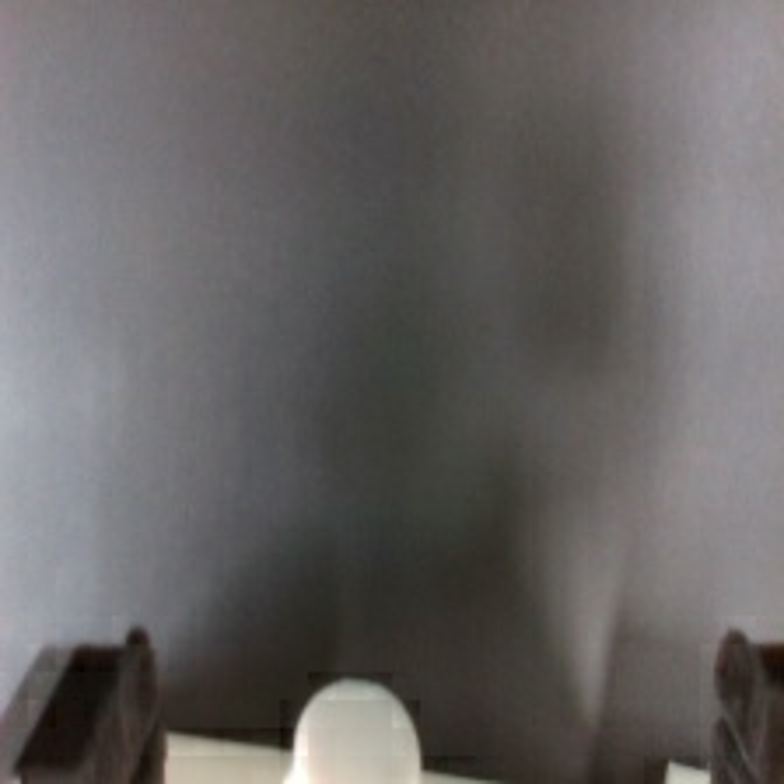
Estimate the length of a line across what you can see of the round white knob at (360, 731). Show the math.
True span: about 1.9 cm
Opposite edges: (299, 731), (414, 731)
Span in the image = 414 - 299 = 115 px
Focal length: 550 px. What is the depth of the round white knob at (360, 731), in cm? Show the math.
Depth = focal length * true span / span in the image = 550 * 1.9 / 115 = 9.1 cm
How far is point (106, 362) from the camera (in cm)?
10.7
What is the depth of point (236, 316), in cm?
10.6
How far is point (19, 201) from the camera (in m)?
0.102
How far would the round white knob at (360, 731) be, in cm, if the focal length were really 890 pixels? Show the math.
Depth = focal length * true span / span in the image = 890 * 1.9 / 115 = 14.7 cm
